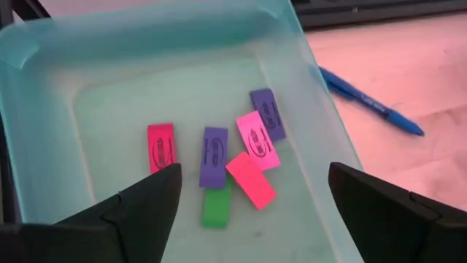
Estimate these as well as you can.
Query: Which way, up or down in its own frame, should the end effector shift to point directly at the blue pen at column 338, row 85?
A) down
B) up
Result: B
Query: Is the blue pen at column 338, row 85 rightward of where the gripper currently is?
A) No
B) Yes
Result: B
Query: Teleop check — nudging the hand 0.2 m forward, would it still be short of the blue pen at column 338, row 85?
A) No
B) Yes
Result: A
